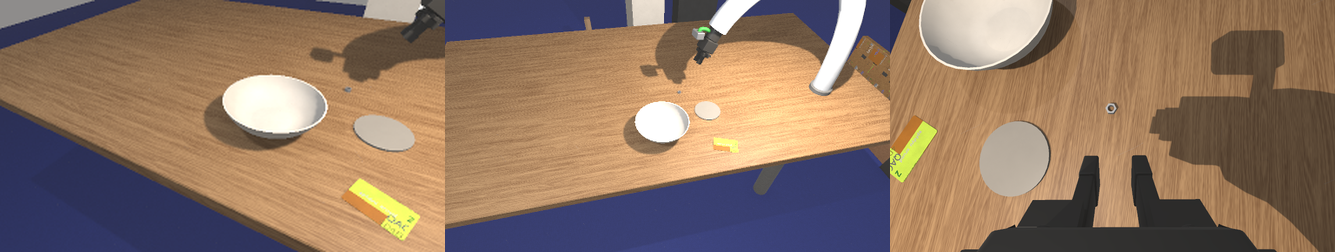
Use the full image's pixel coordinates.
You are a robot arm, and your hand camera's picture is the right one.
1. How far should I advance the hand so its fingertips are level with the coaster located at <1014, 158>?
11.8 centimeters along the approach axis.
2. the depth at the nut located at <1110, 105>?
I'd say 23.1 centimeters.
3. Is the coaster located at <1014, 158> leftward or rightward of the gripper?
Left, I think.
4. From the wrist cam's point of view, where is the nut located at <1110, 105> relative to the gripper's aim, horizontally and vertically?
Just 0.6 centimeters to the left and 0.3 centimeters up.
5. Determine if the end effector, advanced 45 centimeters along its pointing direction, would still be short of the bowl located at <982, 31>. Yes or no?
no
